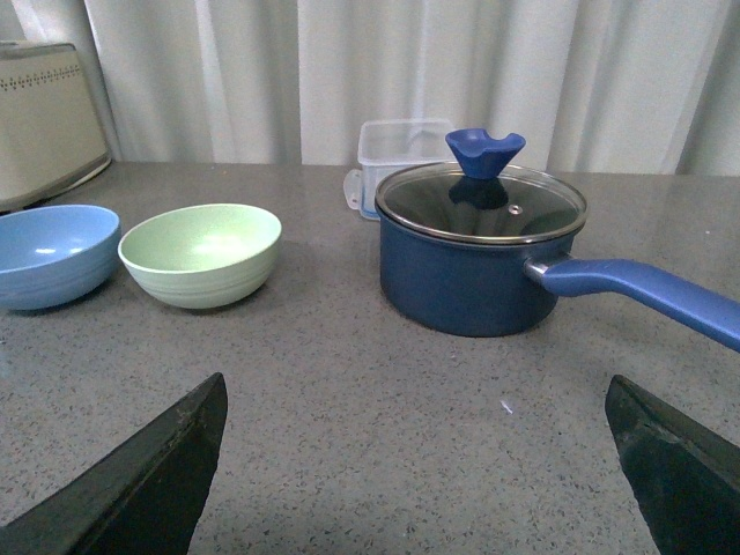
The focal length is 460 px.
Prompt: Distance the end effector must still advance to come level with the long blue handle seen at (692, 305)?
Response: The axial distance from the jaws to the long blue handle seen at (692, 305) is 4.6 inches.

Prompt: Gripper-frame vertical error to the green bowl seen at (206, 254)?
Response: For the arm to point straight at the green bowl seen at (206, 254), its up/down shift in the gripper frame is 5.0 inches down.

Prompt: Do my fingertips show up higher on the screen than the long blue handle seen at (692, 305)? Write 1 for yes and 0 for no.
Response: 0.

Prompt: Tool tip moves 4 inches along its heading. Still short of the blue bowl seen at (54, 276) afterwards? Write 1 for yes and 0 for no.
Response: 1

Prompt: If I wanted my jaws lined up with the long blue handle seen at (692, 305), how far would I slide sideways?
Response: The lateral move that lines the hand up with the long blue handle seen at (692, 305) is 6.0 inches to the right.

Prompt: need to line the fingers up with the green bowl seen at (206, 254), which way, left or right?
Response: The green bowl seen at (206, 254) is positioned to the gripper's left.

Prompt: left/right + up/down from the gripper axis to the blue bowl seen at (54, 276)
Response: The in-plane displacement from the gripper axis to the blue bowl seen at (54, 276) amounts to 10.1 inches to the left and 4.1 inches down.

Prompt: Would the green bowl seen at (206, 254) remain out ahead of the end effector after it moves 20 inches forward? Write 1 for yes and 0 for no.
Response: 0

